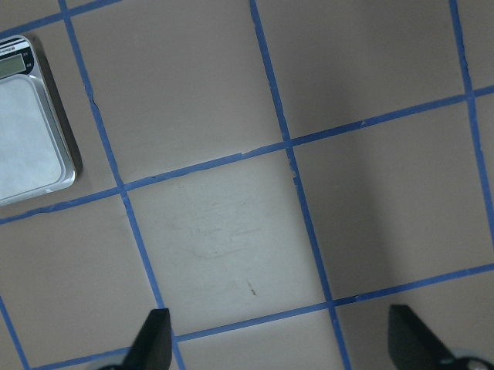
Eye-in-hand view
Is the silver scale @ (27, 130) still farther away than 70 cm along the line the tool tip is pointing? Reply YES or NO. NO.
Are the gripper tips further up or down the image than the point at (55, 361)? Up.
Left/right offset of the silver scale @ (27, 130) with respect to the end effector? Left 0.299 m.
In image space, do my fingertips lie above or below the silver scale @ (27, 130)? Below.
